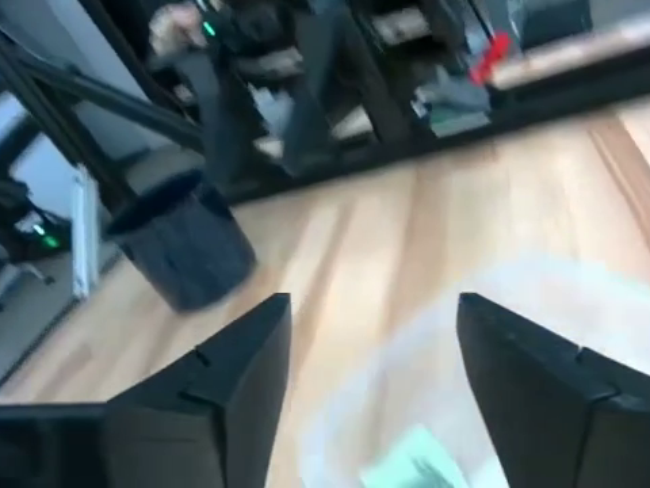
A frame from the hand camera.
more distant: the spot at pixel column 132, row 102 or the spot at pixel column 297, row 130:
The spot at pixel column 132, row 102.
the spot at pixel column 255, row 339 distance from the spot at pixel column 7, row 321:
335.7 cm.
viewer distance to the spot at pixel column 255, row 339:
7.9 cm.
nearer the camera, the spot at pixel column 7, row 321 or the spot at pixel column 503, row 145:
The spot at pixel column 503, row 145.
range delta the spot at pixel column 298, row 198 minus the spot at pixel column 335, row 52:
24.6 cm.
